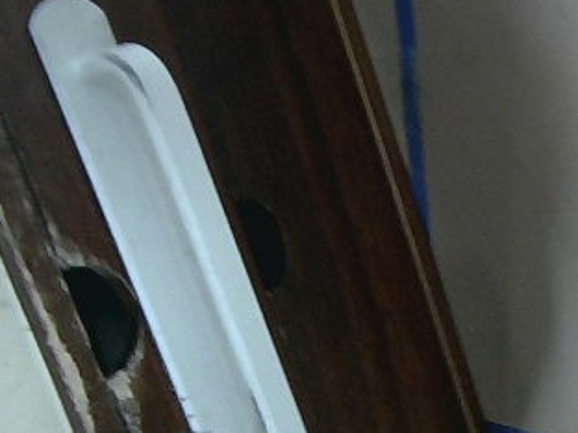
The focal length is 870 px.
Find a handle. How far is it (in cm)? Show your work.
Position in the image: (119, 97)
Edges: (132, 280), (232, 240)
Size in pixels = √((232 − 132)² + (280 − 240)²) = 108 px
Physical size ≈ 3.7 cm
Depth = focal length × physical size / size in pixels = 870 × 3.7 / 108 = 29.8 cm
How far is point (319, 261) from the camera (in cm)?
37.7
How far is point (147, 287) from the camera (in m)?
0.29
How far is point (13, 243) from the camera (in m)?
0.27
